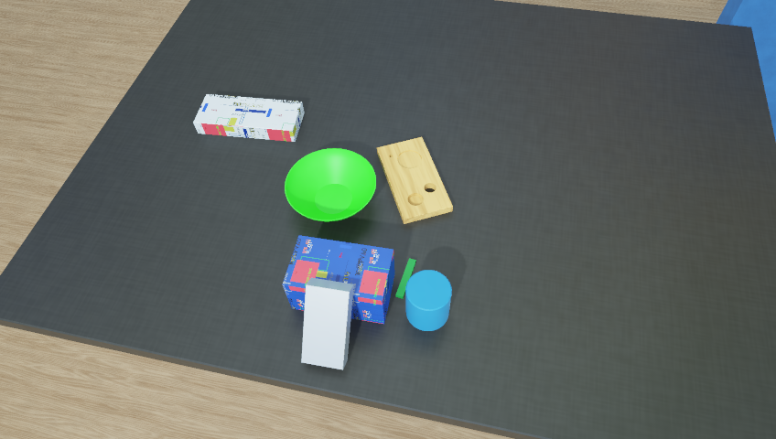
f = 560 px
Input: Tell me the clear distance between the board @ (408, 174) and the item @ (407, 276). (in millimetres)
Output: 63
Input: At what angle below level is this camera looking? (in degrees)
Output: 56
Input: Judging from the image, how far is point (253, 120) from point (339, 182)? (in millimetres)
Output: 188
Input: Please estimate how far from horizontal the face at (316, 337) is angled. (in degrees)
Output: 51
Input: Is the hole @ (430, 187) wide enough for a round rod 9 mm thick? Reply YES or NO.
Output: YES.
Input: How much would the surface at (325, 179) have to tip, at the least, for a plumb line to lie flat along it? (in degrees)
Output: 52
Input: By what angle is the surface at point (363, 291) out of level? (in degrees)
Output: 0
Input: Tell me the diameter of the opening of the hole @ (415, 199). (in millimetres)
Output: 24
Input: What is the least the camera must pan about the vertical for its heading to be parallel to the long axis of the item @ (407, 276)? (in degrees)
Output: 22
